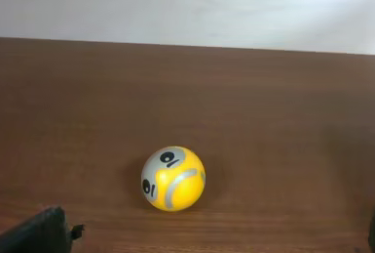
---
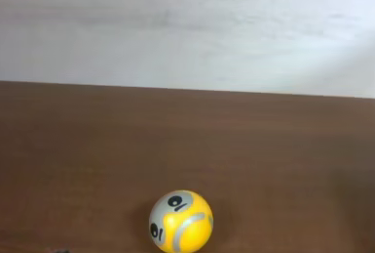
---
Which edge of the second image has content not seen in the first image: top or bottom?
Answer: top
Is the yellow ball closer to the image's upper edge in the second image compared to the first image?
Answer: no
